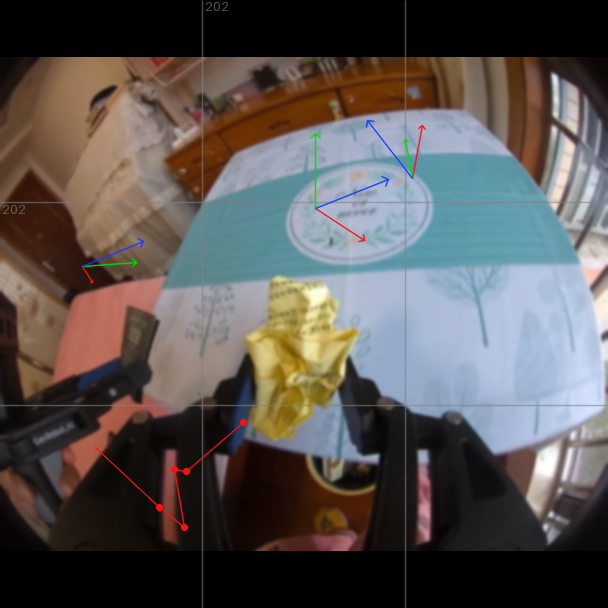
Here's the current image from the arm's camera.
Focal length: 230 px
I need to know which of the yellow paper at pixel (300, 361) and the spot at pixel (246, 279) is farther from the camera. the spot at pixel (246, 279)
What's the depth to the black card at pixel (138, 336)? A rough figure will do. 6 inches
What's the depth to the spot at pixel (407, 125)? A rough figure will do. 14 inches
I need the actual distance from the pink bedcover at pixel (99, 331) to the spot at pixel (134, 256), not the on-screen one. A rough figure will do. 37 inches
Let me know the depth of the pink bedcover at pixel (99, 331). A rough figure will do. 29 inches
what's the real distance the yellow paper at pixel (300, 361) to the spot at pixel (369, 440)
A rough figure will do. 2 inches
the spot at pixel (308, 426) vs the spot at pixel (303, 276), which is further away the spot at pixel (303, 276)
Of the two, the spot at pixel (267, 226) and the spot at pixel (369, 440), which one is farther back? the spot at pixel (267, 226)
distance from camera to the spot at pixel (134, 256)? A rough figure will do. 58 inches
